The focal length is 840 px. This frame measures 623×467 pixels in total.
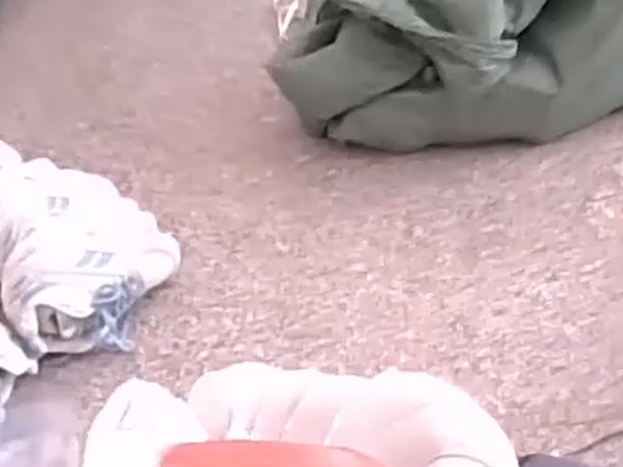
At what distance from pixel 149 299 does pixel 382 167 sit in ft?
1.448

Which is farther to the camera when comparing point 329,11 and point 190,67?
point 190,67

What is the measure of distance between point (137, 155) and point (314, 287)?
0.443m

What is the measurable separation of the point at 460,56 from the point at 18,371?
73.8 centimetres

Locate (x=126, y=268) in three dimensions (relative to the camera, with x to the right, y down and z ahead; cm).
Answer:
(-24.4, 5.1, 119.8)

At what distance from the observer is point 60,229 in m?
1.210

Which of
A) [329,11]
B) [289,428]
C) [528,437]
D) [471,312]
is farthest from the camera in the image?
[329,11]

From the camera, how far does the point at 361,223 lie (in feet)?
4.394

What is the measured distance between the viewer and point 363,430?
439 millimetres

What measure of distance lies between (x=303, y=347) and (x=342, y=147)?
441 millimetres

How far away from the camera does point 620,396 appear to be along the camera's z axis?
40.74 inches

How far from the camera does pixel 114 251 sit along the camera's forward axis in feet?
3.925

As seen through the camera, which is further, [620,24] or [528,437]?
[620,24]

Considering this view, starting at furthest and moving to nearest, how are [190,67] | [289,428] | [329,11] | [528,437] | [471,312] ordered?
[190,67] → [329,11] → [471,312] → [528,437] → [289,428]

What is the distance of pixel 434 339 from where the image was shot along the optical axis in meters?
1.158

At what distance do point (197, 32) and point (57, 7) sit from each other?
0.314m

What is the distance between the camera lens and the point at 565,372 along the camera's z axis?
1.083 metres

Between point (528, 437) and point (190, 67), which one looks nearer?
point (528, 437)

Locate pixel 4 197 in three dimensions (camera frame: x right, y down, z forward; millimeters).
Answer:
(-402, -42, 1233)

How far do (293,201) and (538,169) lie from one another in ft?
1.347

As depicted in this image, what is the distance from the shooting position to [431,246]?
1287 millimetres

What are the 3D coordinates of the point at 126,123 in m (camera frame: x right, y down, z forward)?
(-0.316, -0.188, 1.599)

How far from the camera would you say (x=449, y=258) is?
1264 millimetres
